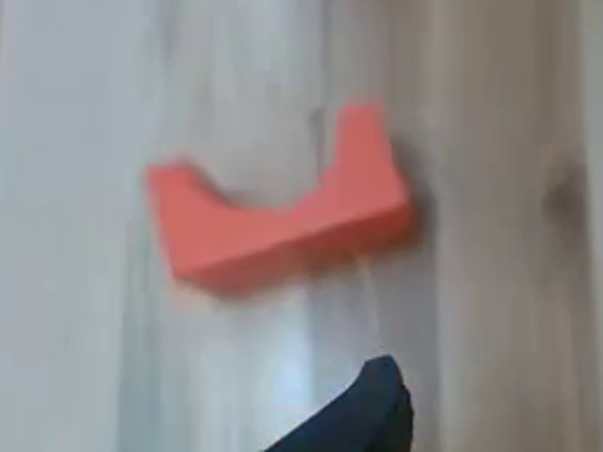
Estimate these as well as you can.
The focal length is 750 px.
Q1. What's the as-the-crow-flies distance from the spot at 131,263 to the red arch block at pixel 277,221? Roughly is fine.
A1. Roughly 6 cm.

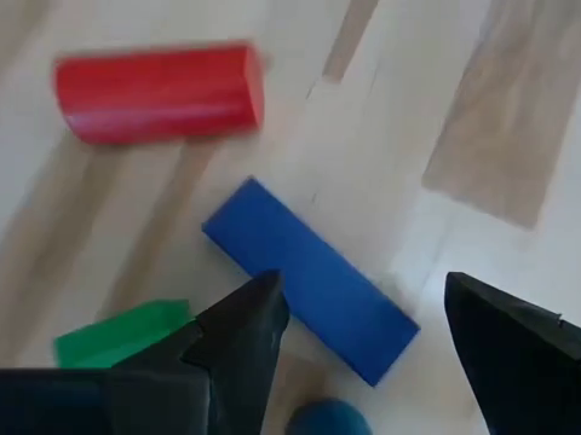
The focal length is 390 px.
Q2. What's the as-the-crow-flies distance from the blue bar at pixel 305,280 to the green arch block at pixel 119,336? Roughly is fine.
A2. Roughly 5 cm.

